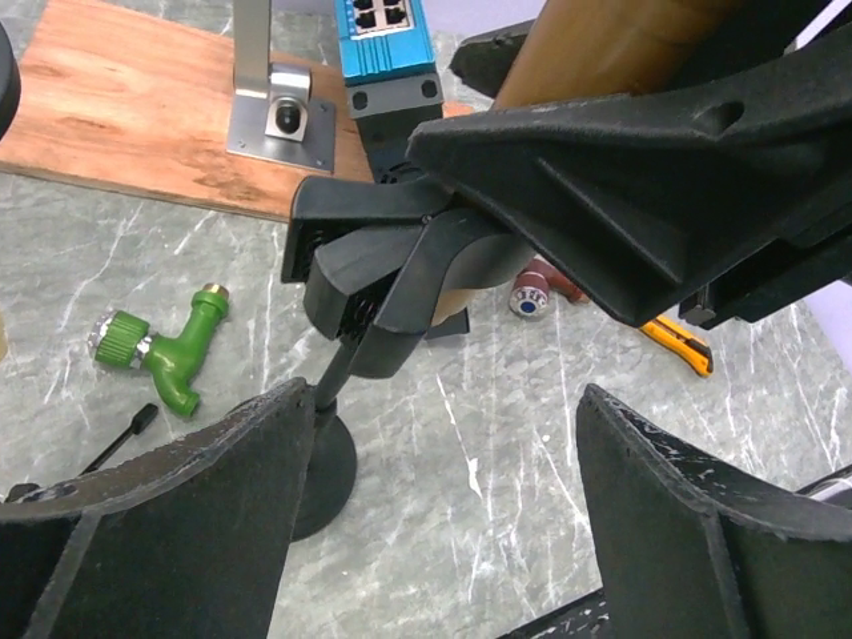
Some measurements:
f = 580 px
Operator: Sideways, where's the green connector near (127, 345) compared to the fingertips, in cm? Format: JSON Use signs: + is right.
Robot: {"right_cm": -23.1}
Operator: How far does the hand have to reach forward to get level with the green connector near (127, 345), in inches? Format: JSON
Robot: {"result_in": 6.1}
